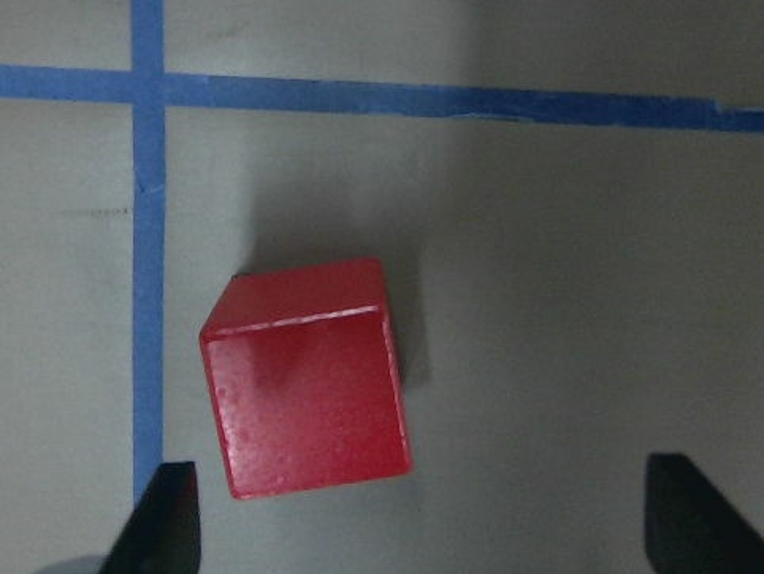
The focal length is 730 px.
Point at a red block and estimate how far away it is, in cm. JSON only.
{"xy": [297, 343], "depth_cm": 18.8}
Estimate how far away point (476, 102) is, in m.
0.224
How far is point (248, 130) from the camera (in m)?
0.226
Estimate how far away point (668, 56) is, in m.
0.222
